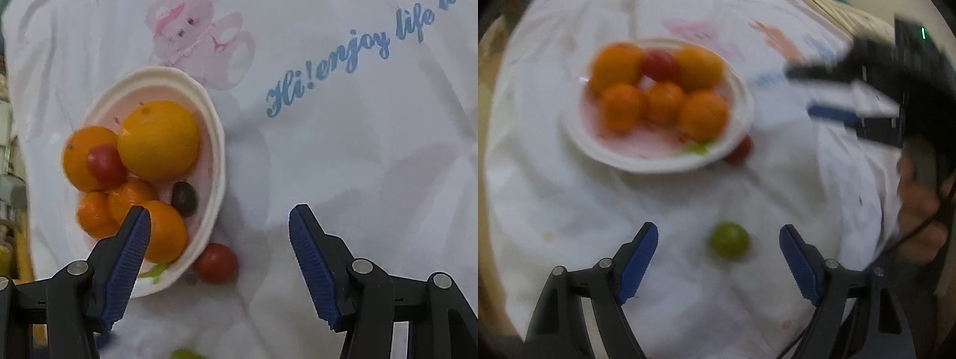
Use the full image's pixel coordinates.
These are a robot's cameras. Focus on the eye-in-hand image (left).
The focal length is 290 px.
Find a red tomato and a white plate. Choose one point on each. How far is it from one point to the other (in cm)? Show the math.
Red tomato: at (104, 163), depth: about 21.0 cm
White plate: at (214, 149), depth: about 19.6 cm
Gap across the image: about 8.6 cm
Depth gap = 21.0 - 19.6 = 1.4 cm
Straight-line distance = sqrt(gap across the image^2 + depth gap^2) = sqrt(8.6^2 + 1.4^2) = 8.7 cm
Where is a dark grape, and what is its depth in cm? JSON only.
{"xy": [184, 199], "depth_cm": 21.4}
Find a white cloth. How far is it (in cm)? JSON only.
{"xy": [371, 154], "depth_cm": 13.4}
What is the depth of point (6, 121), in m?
2.110
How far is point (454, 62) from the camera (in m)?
0.122
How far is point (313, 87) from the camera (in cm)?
16.6
